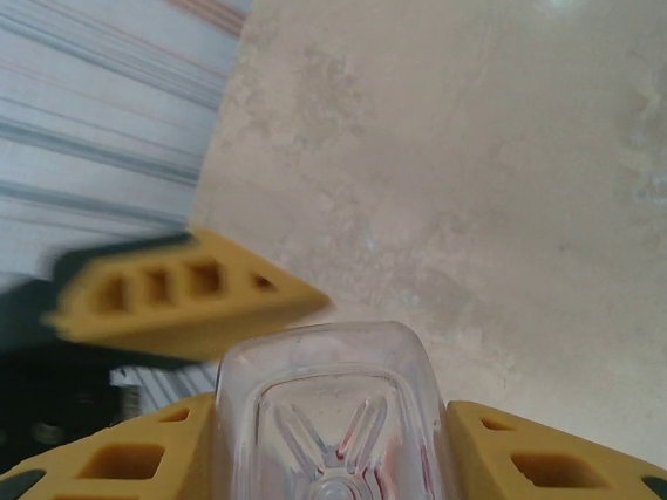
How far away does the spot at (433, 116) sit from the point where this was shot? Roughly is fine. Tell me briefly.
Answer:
I'd estimate 349 mm.
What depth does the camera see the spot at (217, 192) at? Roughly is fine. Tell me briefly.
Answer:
About 581 mm from the camera.
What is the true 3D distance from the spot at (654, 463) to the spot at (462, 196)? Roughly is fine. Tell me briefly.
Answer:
187 mm
